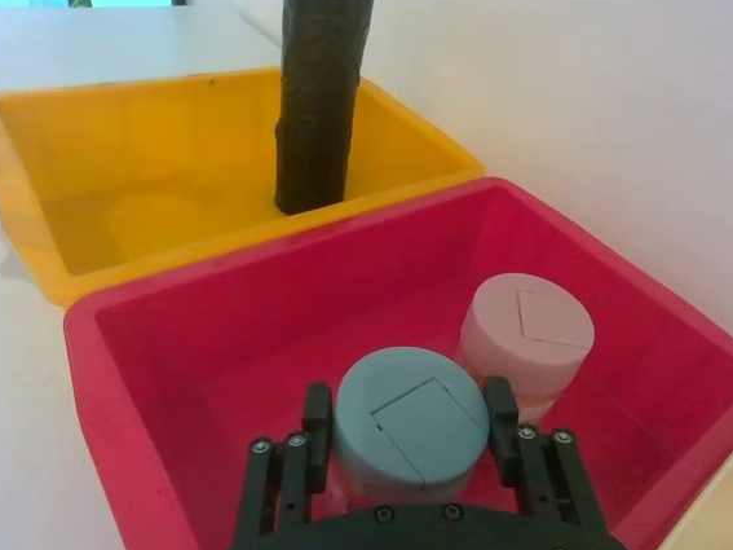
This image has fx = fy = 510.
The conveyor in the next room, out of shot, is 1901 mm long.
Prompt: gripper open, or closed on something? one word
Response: Closed

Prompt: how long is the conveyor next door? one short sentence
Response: The conveyor next door is 1901 mm long.

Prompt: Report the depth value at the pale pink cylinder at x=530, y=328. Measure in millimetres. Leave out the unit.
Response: 186

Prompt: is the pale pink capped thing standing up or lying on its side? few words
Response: standing upright

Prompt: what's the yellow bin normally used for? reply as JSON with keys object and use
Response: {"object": "yellow bin", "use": "holding or sorting small items"}

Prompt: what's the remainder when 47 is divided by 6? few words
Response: remainder of 5

